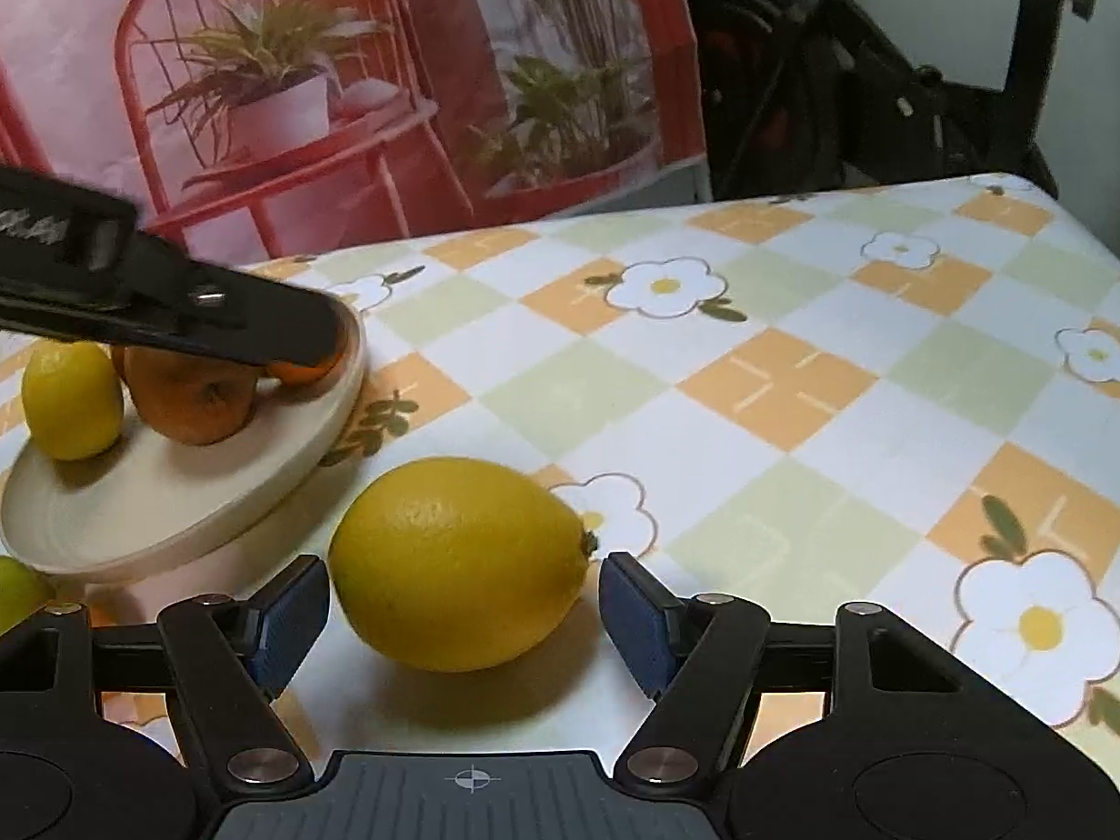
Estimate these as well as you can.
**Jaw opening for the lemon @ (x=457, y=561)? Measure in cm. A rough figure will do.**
5 centimetres

